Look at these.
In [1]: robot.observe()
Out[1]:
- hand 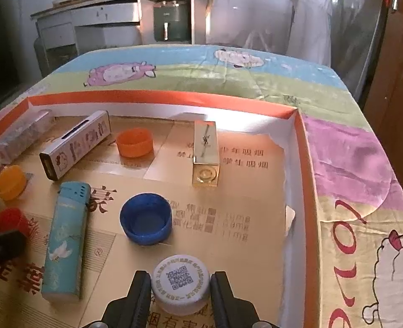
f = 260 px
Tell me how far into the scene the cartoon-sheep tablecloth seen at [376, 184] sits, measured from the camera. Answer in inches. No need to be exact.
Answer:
around 8 inches
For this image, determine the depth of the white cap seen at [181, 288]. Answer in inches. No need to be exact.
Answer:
around 4 inches
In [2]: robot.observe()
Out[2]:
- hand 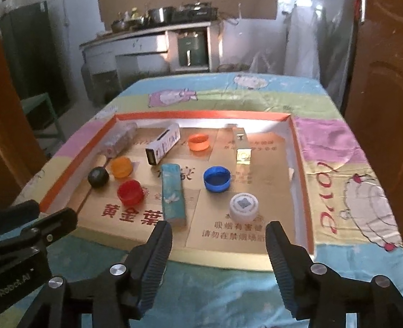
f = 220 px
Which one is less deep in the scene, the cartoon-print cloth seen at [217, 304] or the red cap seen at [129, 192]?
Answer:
the cartoon-print cloth
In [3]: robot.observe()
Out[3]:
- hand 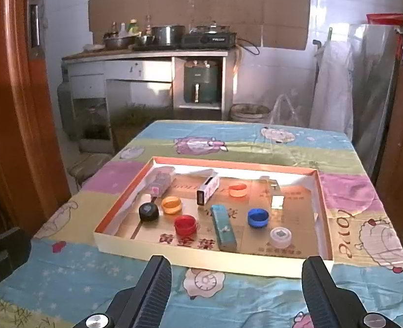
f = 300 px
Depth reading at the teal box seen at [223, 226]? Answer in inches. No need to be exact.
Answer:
around 16 inches
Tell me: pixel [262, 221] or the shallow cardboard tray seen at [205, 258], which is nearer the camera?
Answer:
the shallow cardboard tray seen at [205, 258]
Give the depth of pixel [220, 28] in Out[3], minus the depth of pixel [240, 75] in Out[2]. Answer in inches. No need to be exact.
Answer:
47 inches
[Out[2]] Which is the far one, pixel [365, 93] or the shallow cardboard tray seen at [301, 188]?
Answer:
pixel [365, 93]
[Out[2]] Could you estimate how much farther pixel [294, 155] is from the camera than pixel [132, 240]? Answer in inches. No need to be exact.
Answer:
around 3 inches
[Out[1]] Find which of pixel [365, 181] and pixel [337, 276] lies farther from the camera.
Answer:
pixel [365, 181]
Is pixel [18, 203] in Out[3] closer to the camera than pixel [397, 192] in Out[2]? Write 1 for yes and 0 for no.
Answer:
1
